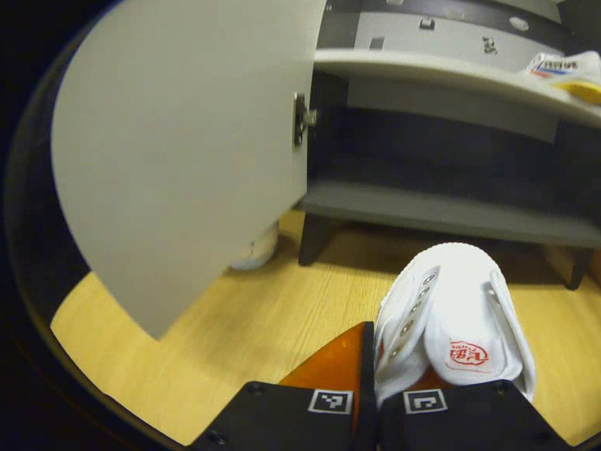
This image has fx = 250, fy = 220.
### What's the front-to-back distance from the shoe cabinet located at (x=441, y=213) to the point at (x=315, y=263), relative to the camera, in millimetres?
121 mm

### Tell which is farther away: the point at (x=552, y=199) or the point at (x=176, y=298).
the point at (x=552, y=199)

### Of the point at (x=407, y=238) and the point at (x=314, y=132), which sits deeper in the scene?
the point at (x=407, y=238)

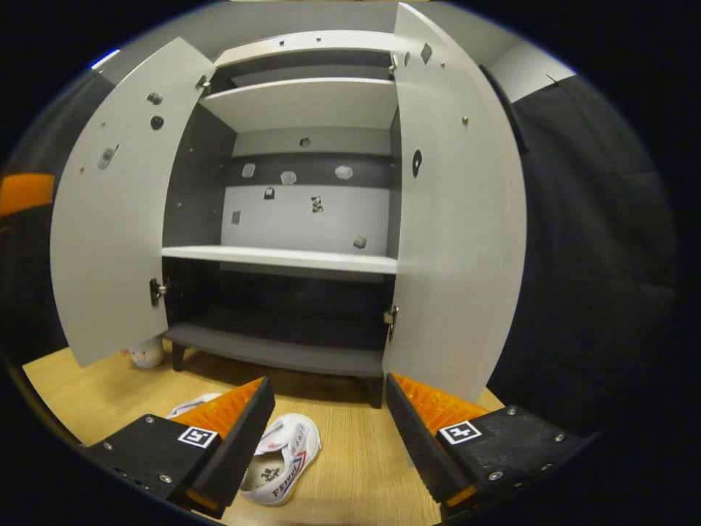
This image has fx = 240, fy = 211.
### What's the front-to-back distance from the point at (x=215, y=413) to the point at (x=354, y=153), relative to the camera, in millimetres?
546 mm

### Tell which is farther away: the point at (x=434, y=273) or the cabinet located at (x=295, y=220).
the cabinet located at (x=295, y=220)

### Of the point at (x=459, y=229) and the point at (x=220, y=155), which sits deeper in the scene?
the point at (x=220, y=155)

